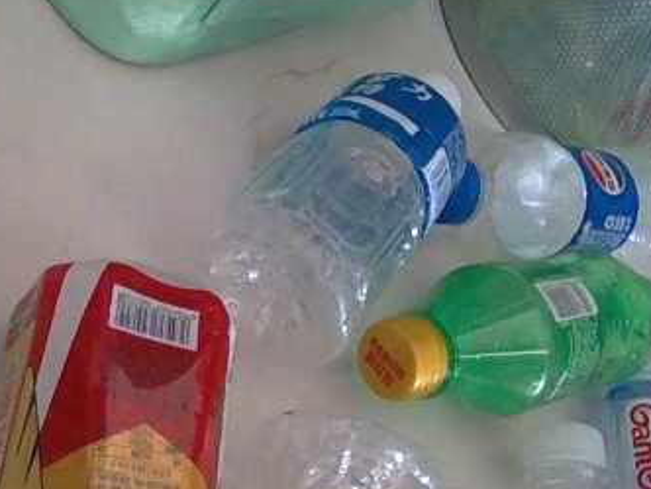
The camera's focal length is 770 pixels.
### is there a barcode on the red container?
Yes, near its top.

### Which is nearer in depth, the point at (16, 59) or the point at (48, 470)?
the point at (48, 470)

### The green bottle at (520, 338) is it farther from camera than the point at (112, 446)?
yes

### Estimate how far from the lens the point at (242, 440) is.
about 10.2 inches

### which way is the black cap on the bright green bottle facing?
The cap is gold, not black; it faces left.

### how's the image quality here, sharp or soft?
Somewhat soft and low-res, small print is blurry.

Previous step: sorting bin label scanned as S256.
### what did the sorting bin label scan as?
The sorting bin label scanned as S256.

